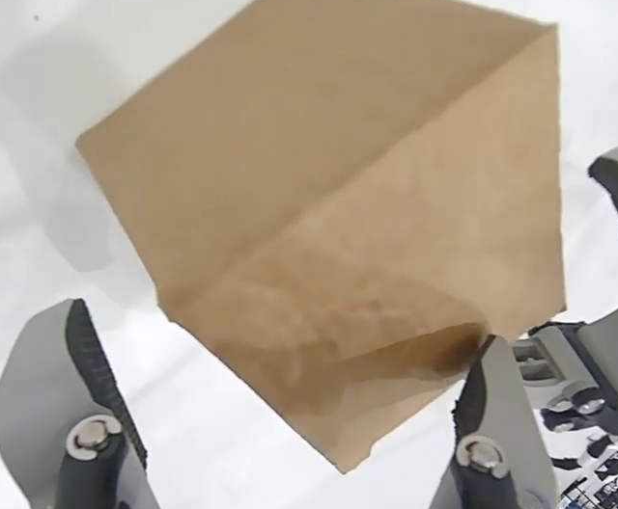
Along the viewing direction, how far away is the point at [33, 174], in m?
The camera is 0.126 meters from the point at [33, 174].
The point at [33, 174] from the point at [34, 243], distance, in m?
My estimate is 0.021 meters.
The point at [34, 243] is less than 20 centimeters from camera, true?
yes
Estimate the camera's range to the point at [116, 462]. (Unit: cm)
7.5 centimeters, roughly.
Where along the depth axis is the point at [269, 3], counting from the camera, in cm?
Its depth is about 13.1 centimeters.
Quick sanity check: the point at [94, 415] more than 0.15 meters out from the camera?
no
